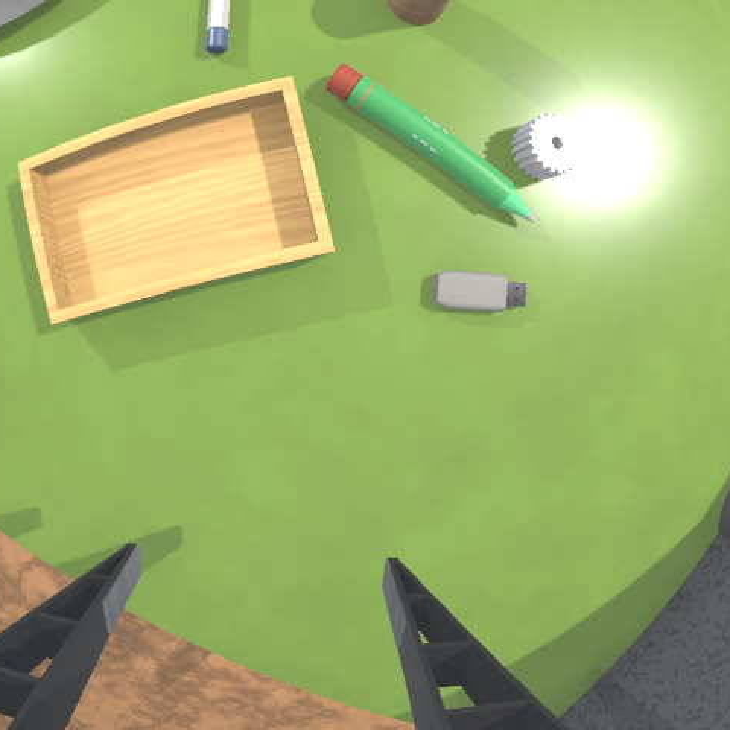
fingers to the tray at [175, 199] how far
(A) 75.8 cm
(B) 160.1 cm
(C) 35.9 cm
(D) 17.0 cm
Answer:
(D)
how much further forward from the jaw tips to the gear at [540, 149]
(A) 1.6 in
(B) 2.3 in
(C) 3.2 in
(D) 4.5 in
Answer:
(C)
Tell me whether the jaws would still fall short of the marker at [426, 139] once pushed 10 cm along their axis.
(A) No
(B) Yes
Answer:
(A)
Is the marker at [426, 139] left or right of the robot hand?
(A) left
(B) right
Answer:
(B)
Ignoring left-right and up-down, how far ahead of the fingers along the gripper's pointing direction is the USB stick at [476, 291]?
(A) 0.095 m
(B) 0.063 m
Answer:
(A)
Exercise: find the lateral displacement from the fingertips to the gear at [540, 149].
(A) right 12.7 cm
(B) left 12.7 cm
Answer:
(A)
